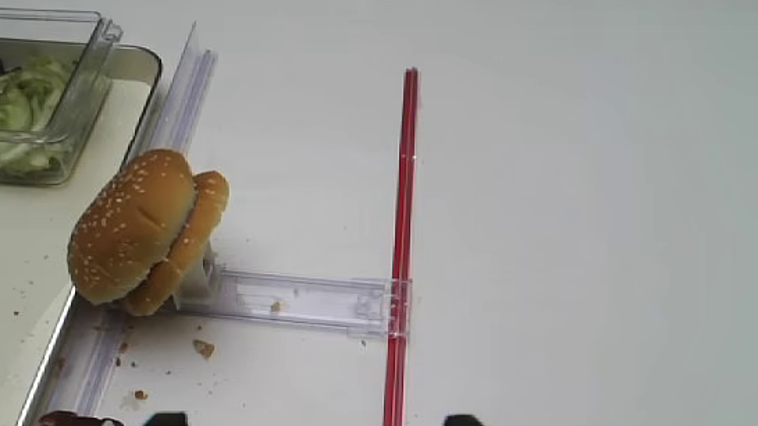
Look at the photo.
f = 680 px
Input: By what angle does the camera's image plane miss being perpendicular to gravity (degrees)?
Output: 42
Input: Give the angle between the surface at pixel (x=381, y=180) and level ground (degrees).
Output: 0
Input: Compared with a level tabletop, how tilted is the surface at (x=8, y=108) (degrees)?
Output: 2
